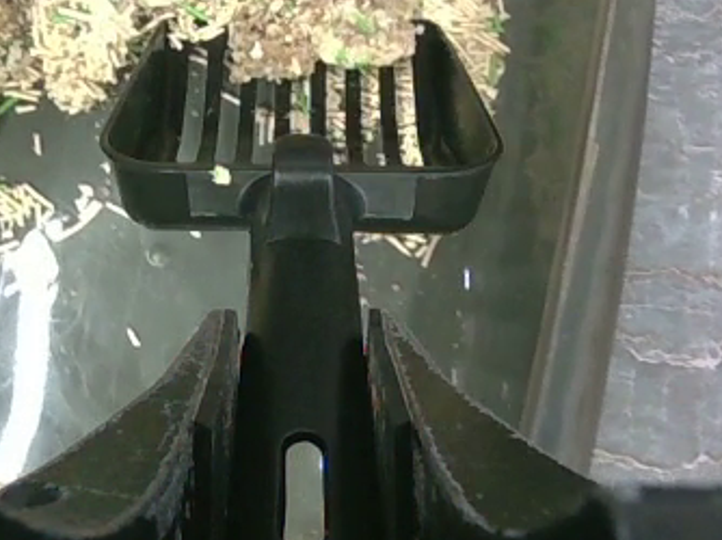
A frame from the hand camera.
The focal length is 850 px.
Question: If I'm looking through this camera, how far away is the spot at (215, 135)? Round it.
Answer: approx. 25 centimeters

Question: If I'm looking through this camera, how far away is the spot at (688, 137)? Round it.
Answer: approx. 32 centimeters

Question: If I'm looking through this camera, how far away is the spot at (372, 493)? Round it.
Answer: approx. 12 centimeters

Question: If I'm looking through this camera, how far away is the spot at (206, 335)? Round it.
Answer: approx. 14 centimeters

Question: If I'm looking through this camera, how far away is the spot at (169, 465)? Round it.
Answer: approx. 9 centimeters

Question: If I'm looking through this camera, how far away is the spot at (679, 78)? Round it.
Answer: approx. 32 centimeters

